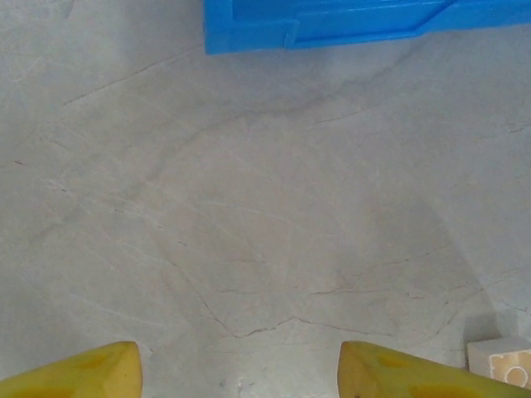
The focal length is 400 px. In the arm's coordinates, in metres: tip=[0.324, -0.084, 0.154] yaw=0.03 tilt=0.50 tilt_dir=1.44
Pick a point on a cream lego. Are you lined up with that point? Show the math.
Cream lego: pixel (508, 365)
Spot straight below the gripper: (216, 283)
Offset right in the picture ≈ 0.160 m
Offset up in the picture ≈ -0.046 m
Picture right, in the arm's axes = (cos(yaw), sin(yaw)) = (cos(0.03), sin(0.03)) = (1.000, 0.030)
Picture up, in the arm's axes = (-sin(yaw), cos(yaw)) = (-0.030, 1.000)
Move = offset right × picture right + offset up × picture up = 0.160 × (1.000, 0.030) + (-0.046) × (-0.030, 1.000) = (0.161, -0.041) m
Goal = tip + move = (0.324, -0.084) + (0.161, -0.041) = (0.485, -0.125) m
Distance to move = √(0.161² + (-0.041)²) = 0.166 m
Lined up (within 0.02 m)? 0.166 ≥ 0.02, so no
